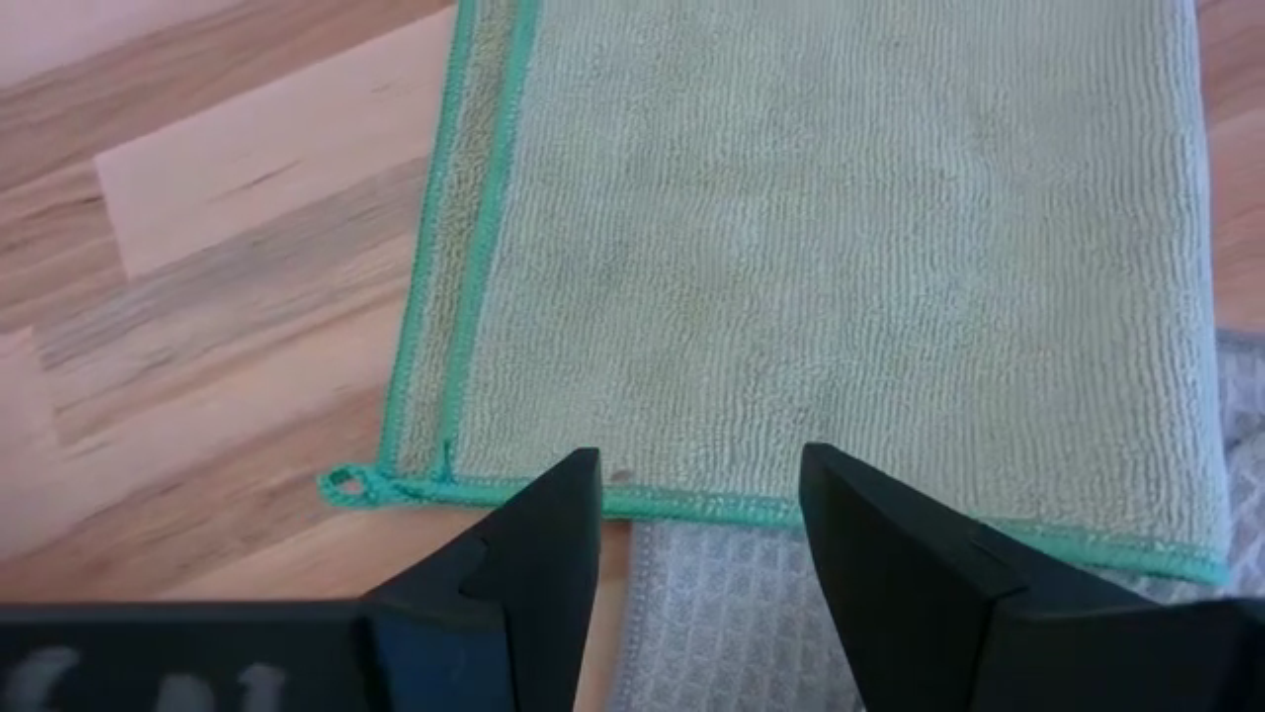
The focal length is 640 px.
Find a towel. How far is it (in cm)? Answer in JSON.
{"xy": [815, 218], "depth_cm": 17.7}
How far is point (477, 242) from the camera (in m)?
0.180
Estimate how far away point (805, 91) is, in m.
0.185
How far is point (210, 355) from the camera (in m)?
0.178
